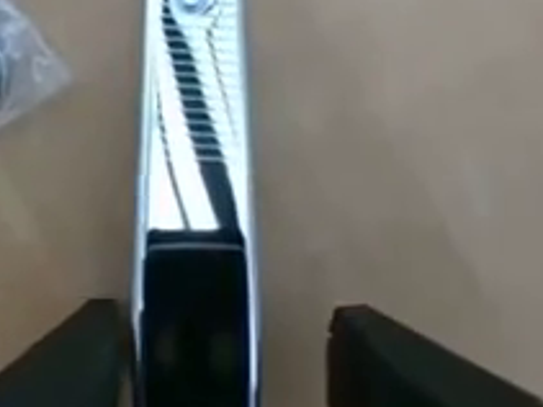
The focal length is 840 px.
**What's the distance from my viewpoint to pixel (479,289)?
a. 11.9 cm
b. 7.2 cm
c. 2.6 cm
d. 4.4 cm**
a.

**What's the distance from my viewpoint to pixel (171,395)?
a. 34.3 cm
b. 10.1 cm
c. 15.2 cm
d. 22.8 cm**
b.

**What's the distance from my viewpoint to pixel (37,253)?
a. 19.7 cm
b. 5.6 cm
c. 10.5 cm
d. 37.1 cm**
c.

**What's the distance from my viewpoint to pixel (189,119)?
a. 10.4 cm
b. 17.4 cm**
a.

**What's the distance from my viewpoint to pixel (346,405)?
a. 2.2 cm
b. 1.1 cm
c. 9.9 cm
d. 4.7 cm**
c.

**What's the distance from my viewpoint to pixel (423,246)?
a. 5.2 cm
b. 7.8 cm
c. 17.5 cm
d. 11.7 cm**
d.

